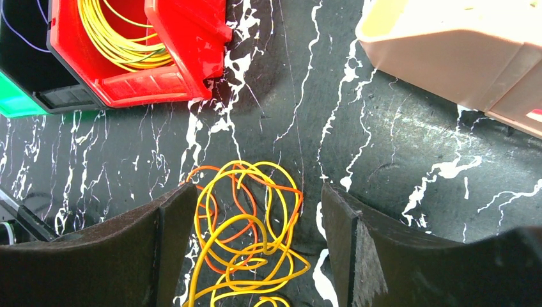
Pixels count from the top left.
Of the two, point column 220, row 116 and point column 6, row 216, the one nearest the camera is point column 220, row 116.
The distance from the camera to point column 436, row 269 is 4.9 centimetres.
The Euclidean distance from point column 436, row 269 to point column 220, row 116 measures 20.2 centimetres.
From the viewpoint of this photo, point column 213, row 261 is 22.6 centimetres away.
